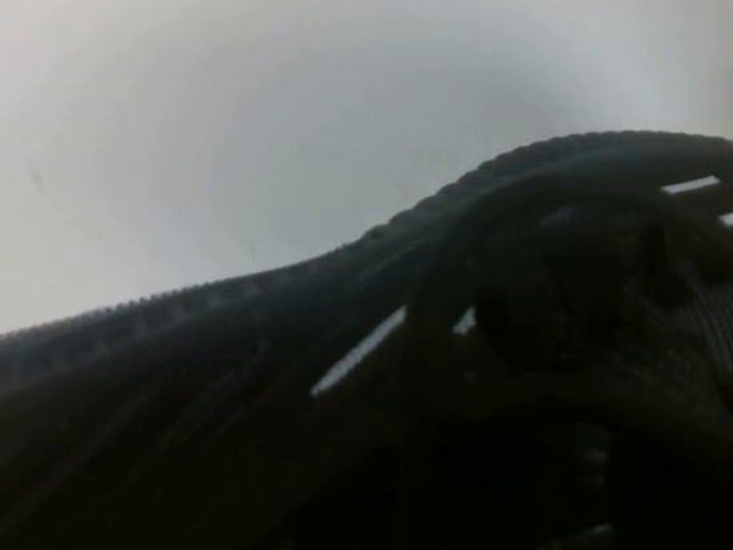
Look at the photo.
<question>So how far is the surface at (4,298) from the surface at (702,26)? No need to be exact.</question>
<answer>About 29 cm</answer>
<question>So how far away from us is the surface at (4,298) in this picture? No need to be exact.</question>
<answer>About 31 cm</answer>
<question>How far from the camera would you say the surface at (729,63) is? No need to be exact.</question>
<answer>About 31 cm</answer>
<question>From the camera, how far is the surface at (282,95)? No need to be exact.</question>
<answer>About 32 cm</answer>
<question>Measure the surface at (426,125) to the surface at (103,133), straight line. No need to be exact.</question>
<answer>About 13 cm</answer>
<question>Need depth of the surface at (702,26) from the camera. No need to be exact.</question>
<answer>About 31 cm</answer>
